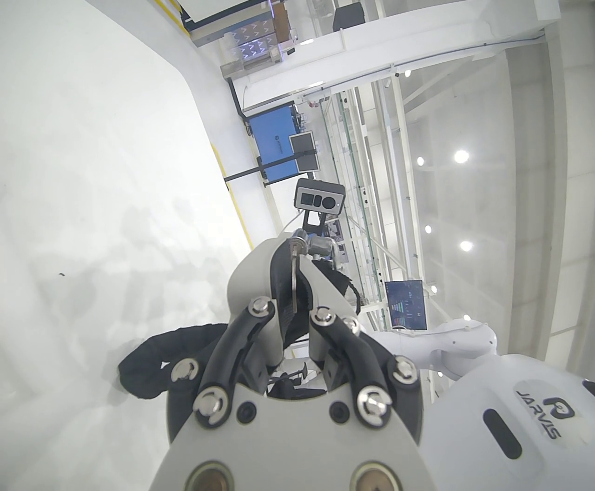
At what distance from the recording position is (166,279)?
0.31 meters

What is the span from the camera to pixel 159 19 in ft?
6.54

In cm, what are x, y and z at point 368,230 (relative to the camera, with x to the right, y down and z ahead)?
(202.4, -66.3, 597.5)

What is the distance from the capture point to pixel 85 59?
24.9cm

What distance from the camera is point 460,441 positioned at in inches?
11.55

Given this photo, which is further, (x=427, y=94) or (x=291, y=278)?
(x=427, y=94)

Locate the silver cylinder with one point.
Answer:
(300, 244)

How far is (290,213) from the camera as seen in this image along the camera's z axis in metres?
4.66

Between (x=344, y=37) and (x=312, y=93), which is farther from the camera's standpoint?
(x=312, y=93)

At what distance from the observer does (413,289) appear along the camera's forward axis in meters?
4.10

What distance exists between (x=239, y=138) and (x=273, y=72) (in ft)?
4.20

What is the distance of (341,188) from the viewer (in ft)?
0.96

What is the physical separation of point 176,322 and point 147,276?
3.08 inches

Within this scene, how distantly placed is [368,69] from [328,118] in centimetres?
179.0

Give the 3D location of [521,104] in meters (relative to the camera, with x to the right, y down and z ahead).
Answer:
(3.613, -2.402, 3.129)

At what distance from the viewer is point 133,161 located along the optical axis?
0.30m

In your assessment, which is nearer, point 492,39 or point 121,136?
point 121,136

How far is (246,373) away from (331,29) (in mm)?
5547
